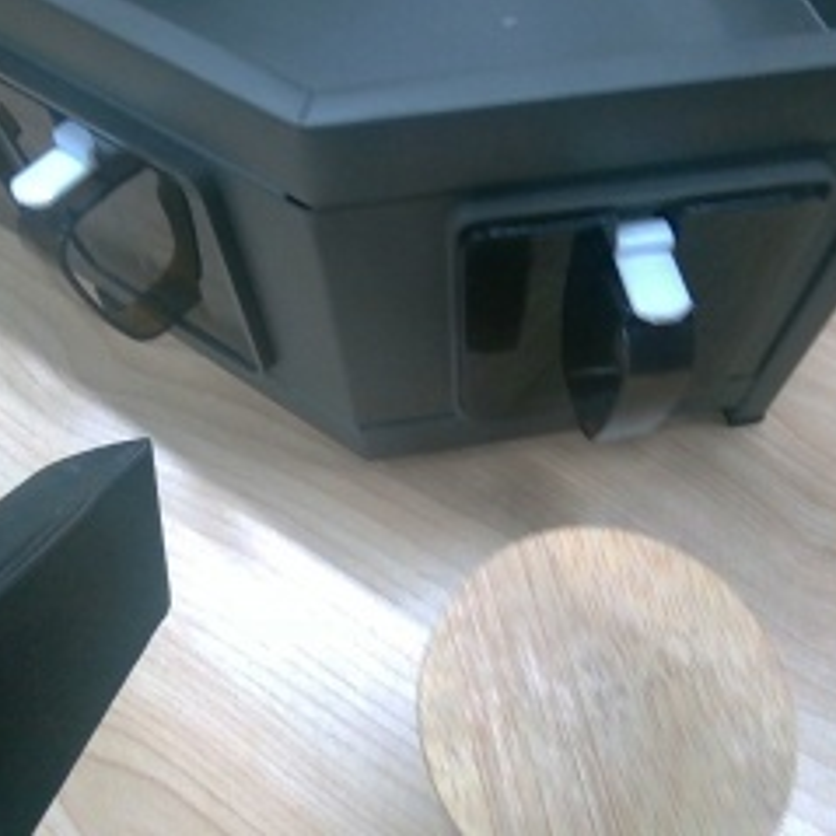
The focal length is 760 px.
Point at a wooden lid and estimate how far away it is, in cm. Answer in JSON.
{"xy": [606, 683], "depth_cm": 13.5}
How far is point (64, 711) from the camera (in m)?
0.07
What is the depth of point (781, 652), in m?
0.22
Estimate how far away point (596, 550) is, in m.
0.15
